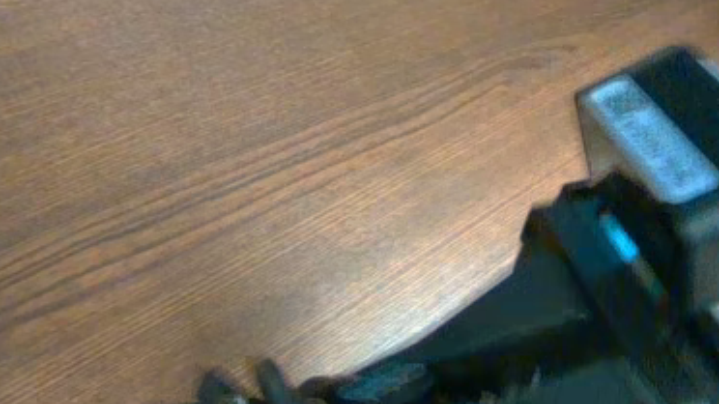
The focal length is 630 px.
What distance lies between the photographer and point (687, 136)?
127 mm

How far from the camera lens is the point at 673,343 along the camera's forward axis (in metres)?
0.159

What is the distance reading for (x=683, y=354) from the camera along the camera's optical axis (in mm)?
158

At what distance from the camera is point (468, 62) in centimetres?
48.2

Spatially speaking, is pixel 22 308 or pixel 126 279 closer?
pixel 22 308

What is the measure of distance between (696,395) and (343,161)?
263 mm

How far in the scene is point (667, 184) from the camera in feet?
0.406

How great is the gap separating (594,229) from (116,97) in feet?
0.846

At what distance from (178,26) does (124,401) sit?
0.219 meters

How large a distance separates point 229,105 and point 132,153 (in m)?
0.068

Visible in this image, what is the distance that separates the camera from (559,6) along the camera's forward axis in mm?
568

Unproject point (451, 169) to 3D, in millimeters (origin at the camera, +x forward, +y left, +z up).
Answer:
(431, -60, 22)

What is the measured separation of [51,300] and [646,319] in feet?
0.798

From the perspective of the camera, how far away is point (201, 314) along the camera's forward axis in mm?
310

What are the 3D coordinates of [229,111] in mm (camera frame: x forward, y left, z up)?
(364, 78, 53)

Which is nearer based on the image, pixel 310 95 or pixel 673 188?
pixel 673 188

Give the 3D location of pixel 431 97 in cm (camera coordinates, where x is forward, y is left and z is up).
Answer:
(45.0, -4.9, 7.3)

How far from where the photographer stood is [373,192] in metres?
0.392

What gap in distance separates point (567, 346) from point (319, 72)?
280 millimetres

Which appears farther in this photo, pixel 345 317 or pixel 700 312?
pixel 345 317

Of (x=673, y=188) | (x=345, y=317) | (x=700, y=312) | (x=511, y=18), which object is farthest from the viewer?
(x=511, y=18)

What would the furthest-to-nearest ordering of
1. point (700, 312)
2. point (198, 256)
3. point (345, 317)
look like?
point (345, 317) → point (198, 256) → point (700, 312)

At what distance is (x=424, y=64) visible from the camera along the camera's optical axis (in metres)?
0.458
